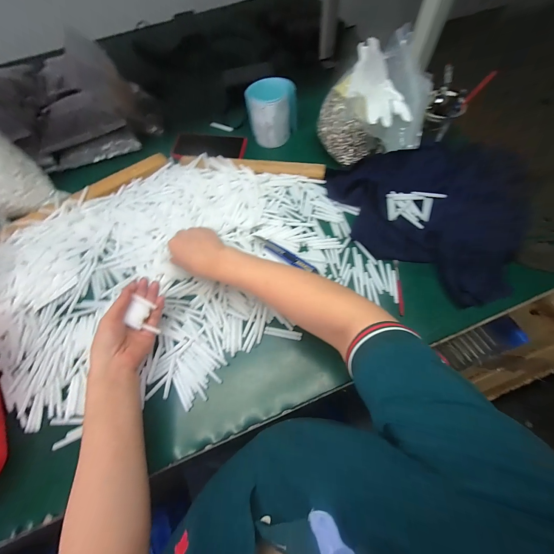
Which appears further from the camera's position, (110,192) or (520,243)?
(110,192)

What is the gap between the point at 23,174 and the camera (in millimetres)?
498

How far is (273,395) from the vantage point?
385 mm

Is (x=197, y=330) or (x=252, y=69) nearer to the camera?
(x=197, y=330)

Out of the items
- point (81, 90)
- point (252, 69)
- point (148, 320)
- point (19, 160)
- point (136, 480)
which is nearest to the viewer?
point (136, 480)

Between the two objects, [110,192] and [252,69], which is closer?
[110,192]

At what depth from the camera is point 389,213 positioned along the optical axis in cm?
49.6

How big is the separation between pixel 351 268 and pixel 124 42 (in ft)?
2.990

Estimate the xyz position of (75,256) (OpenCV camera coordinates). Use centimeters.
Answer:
(-38.5, -4.0, 50.2)

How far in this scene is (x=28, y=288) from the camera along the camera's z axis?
471mm

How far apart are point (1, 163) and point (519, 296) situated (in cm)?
91.1

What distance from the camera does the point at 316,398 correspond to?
37.7cm

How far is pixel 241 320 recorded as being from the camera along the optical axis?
0.430 meters

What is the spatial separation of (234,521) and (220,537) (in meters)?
0.015

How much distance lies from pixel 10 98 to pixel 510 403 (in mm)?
1194

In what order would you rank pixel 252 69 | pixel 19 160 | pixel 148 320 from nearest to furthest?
pixel 148 320 → pixel 19 160 → pixel 252 69

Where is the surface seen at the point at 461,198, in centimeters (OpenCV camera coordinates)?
(33.9, -14.4, 48.3)

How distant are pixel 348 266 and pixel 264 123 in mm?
354

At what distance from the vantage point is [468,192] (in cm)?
48.6

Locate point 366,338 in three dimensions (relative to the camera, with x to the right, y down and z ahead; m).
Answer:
(0.086, 0.059, 0.253)

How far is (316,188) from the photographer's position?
535 millimetres

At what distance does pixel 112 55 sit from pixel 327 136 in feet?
2.182

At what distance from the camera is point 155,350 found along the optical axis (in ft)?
1.353
